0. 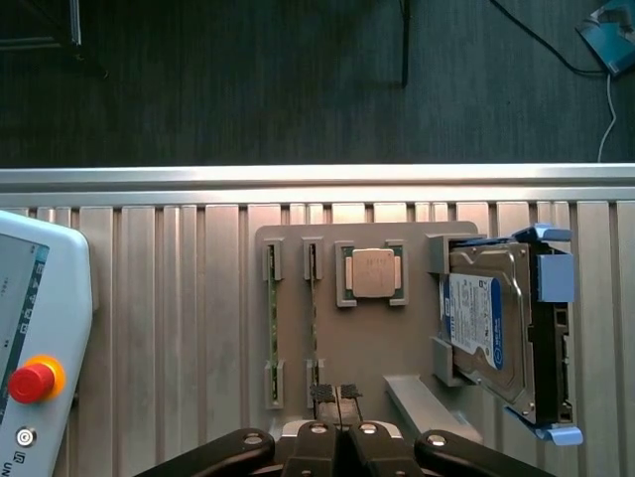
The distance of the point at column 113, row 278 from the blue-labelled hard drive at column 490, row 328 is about 33 centimeters.
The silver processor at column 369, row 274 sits 35 centimeters from the camera.
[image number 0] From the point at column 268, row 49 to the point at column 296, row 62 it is 10 centimeters.
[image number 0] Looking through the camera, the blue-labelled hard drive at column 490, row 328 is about 26 centimeters away.
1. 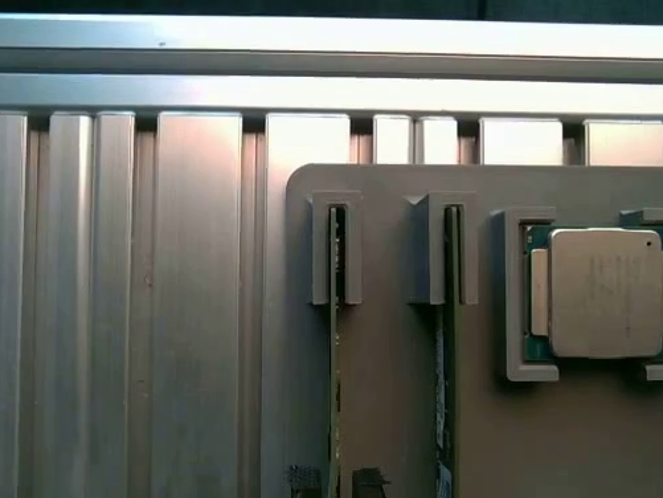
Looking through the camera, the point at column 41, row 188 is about 19 centimeters away.
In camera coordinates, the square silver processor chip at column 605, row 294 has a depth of 17 centimeters.
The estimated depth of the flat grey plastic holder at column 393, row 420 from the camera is 18 centimeters.
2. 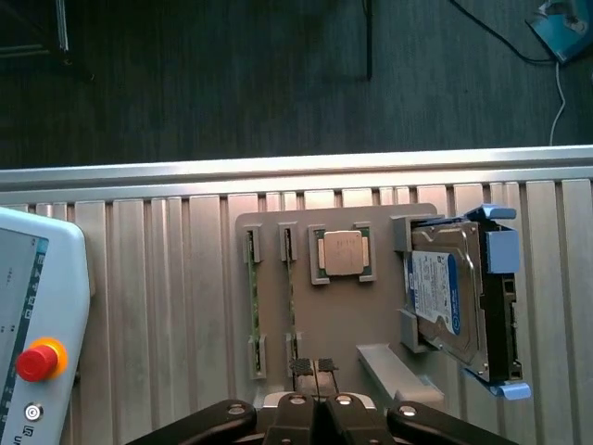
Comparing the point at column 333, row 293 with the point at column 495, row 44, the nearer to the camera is the point at column 333, row 293.
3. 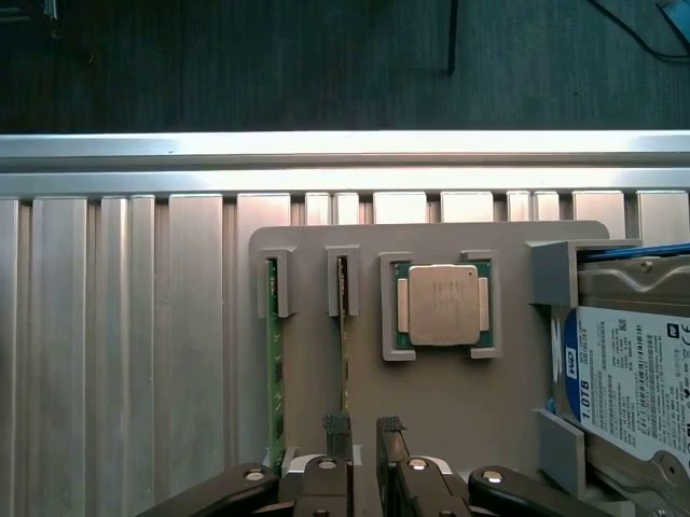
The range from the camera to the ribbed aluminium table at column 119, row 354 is 24 centimeters.
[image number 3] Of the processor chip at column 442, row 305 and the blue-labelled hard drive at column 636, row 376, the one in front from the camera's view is the blue-labelled hard drive.
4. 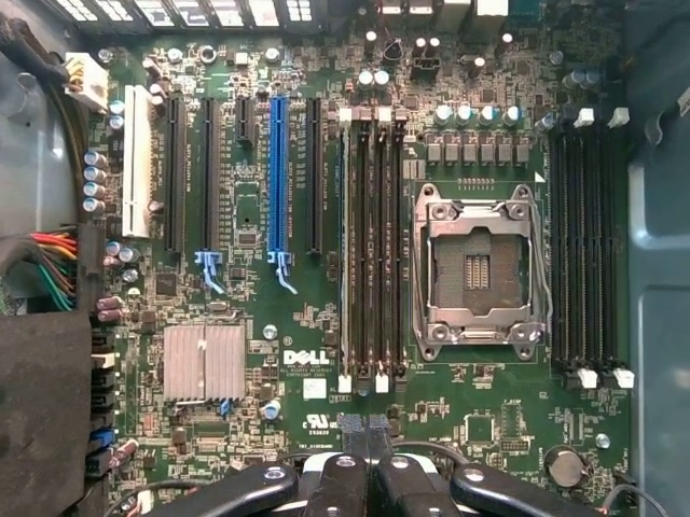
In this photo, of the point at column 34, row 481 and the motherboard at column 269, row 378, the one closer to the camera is the point at column 34, row 481.
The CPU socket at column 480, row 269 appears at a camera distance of 25 centimeters.
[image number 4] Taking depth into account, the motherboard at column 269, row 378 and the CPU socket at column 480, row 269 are 14 centimeters apart.
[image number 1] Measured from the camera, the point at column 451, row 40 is 20 centimeters away.
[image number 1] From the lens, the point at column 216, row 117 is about 19 centimeters away.
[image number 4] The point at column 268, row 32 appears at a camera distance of 25 centimeters.
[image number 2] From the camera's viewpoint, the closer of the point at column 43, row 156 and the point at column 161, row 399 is the point at column 161, row 399.
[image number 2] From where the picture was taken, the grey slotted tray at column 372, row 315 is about 37 centimeters away.
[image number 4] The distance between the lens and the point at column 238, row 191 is 25 centimeters.
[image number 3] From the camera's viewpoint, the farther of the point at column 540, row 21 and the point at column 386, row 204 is the point at column 540, row 21.
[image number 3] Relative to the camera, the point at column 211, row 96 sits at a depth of 110 centimeters.
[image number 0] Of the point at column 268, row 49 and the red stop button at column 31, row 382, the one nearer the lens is the red stop button at column 31, row 382.
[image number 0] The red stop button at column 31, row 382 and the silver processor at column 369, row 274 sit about 29 centimeters from each other.
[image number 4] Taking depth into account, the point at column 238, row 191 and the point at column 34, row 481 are 17 centimeters apart.
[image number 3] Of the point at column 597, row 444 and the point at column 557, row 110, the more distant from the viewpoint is the point at column 557, row 110.
